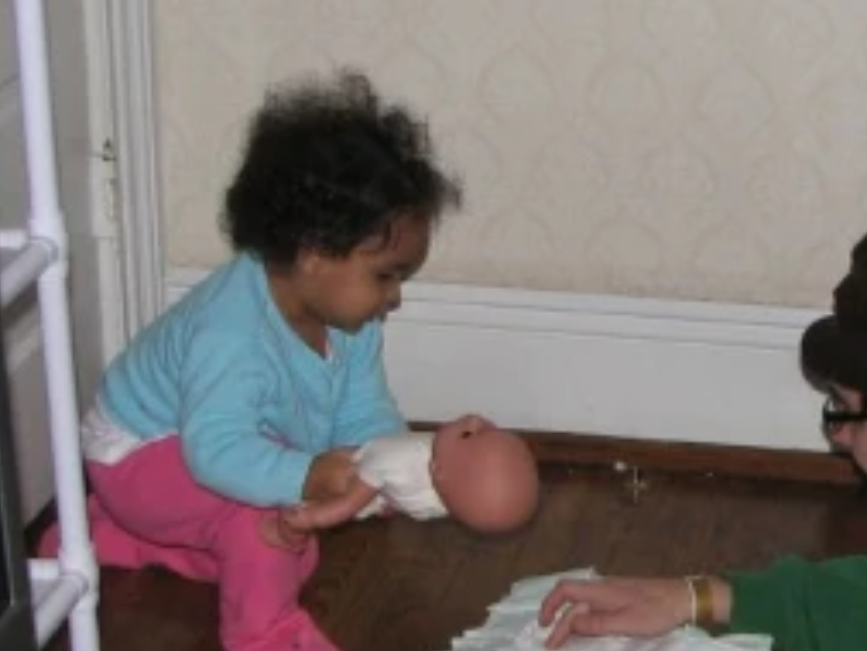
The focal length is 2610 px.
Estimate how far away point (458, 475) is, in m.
2.840
